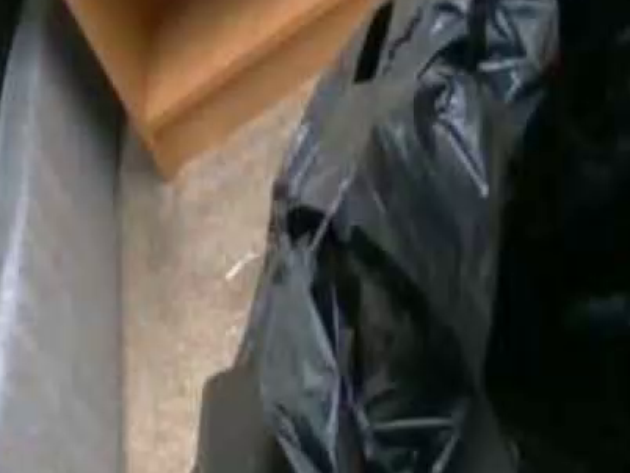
How far away from the viewer does the black liner @ column 391, row 318 sit?
A: 12 cm B: 18 cm C: 27 cm D: 42 cm
A
Distance to point column 195, row 137 exceeds distance to point column 80, row 251 by how much?
A: 9 cm B: 57 cm C: 30 cm D: 16 cm
D
What is the direct line distance between point column 195, row 137 and the black liner @ column 391, row 318?
A: 52 cm B: 87 cm
B
20 cm — is point column 329, row 259 closer than that to the camera?
A: Yes B: No
A
quick check: point column 220, row 292 or point column 601, row 223 closer to cam?
A: point column 601, row 223 B: point column 220, row 292
A
Along the viewing direction, how far away is point column 132, row 429?
A: 75 cm B: 115 cm
A
What's the distance between point column 132, row 429 and point column 61, row 365?
A: 3 cm B: 10 cm C: 4 cm D: 7 cm
B
How far apart are point column 329, row 259 and point column 601, row 223 in real space, point to point?
A: 48 cm B: 22 cm C: 10 cm D: 103 cm
C
